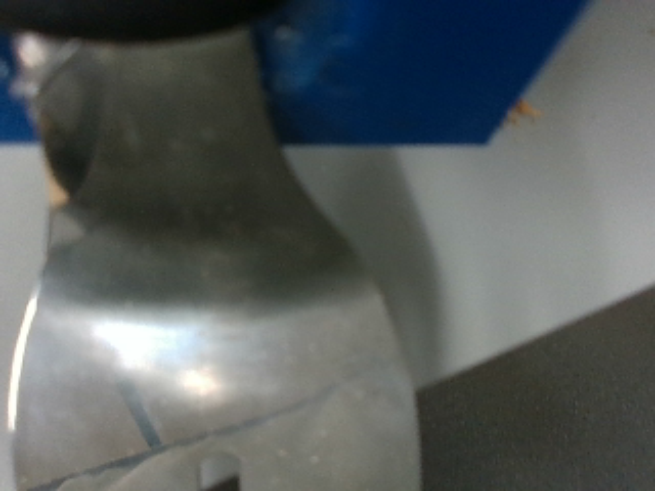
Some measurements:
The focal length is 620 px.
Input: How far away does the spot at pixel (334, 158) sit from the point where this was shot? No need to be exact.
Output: roughly 10 cm
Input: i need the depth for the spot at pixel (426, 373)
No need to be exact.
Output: roughly 11 cm
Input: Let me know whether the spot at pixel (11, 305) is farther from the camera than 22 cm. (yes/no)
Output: no
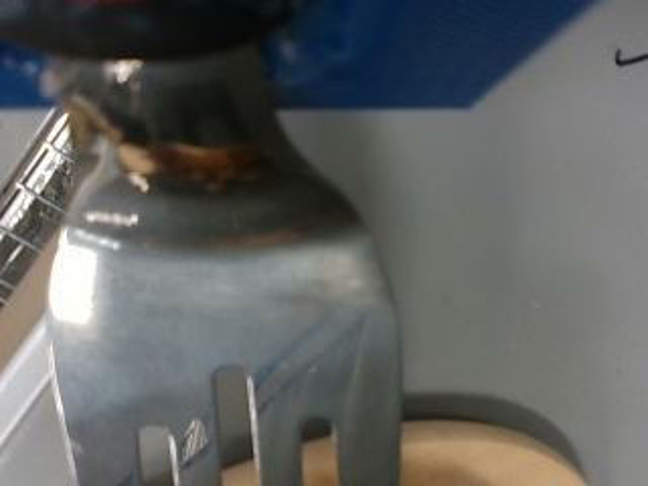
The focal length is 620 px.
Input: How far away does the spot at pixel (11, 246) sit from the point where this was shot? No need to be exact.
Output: roughly 28 cm
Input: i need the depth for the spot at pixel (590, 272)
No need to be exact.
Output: roughly 16 cm
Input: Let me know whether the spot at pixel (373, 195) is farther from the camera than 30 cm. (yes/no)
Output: no
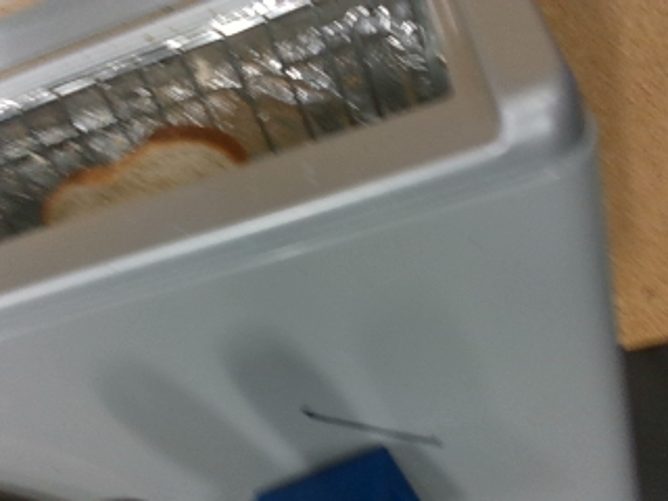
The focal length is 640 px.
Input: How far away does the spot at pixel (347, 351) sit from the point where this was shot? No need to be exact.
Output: roughly 18 cm
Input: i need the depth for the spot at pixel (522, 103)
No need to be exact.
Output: roughly 15 cm
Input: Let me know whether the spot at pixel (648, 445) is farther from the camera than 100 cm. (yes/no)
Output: no
